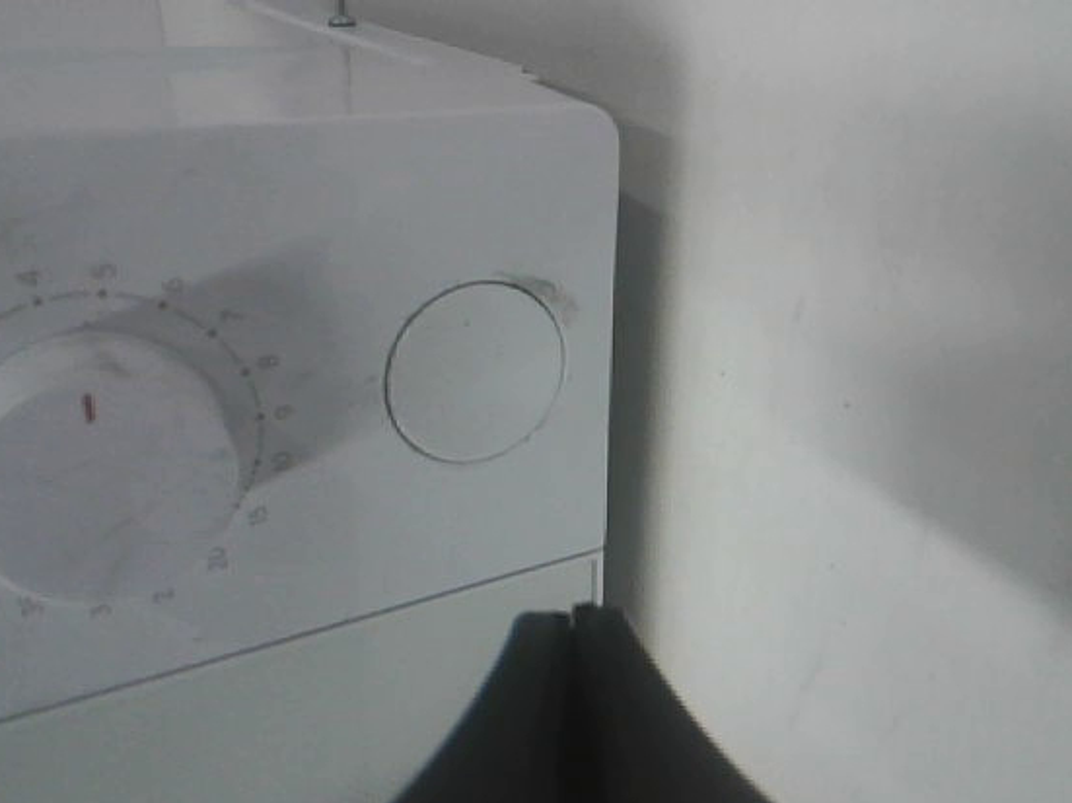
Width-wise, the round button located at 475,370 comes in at 36 mm.
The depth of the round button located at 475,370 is 184 mm.
